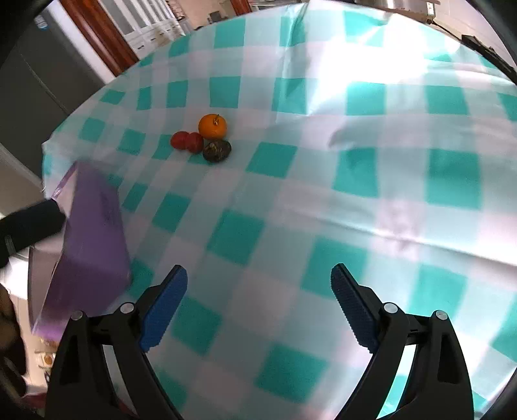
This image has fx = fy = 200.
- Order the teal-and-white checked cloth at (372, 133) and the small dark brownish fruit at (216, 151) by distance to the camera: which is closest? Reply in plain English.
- The teal-and-white checked cloth, by the look of it.
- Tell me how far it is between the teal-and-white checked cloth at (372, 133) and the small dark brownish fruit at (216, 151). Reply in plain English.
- 203mm
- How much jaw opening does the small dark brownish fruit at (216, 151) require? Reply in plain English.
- Close to 42mm.
